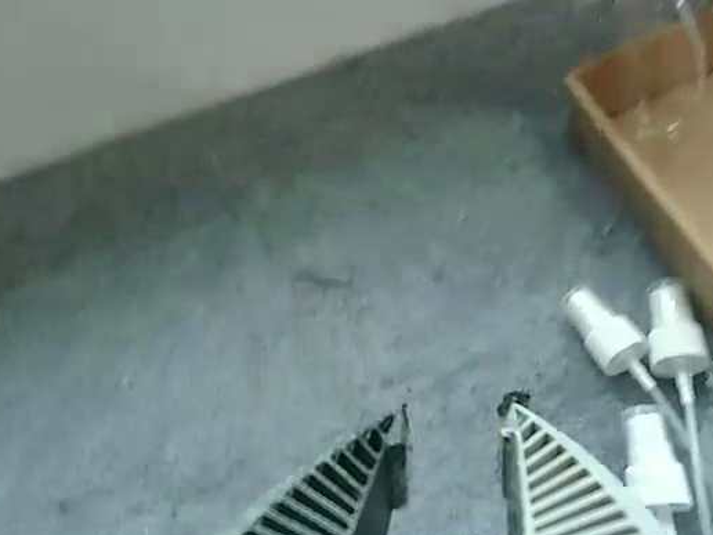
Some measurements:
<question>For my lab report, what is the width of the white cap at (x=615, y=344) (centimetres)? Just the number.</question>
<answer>2</answer>
